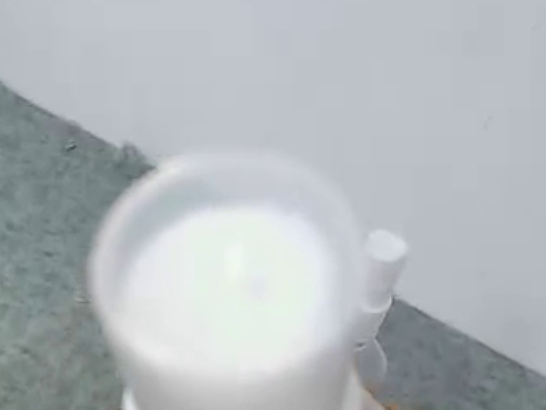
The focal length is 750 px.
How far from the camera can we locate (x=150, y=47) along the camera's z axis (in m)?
0.54

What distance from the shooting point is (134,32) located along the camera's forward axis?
21.09 inches

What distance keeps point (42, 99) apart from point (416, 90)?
0.30 meters

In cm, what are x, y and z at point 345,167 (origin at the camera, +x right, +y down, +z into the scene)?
(4.7, -2.4, 49.1)

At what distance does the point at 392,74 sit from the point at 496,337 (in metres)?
0.18

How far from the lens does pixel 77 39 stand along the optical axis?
1.844ft

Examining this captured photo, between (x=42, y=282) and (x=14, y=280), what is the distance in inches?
0.66

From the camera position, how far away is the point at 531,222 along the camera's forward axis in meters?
0.45

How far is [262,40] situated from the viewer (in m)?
0.49

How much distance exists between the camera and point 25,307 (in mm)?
438

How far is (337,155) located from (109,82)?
0.19 metres

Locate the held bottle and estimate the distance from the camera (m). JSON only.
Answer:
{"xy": [232, 369], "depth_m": 0.073}

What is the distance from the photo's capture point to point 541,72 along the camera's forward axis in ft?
1.36

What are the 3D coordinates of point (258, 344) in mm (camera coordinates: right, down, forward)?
(-1, 14, 73)

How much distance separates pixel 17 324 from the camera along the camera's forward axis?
42.8 cm
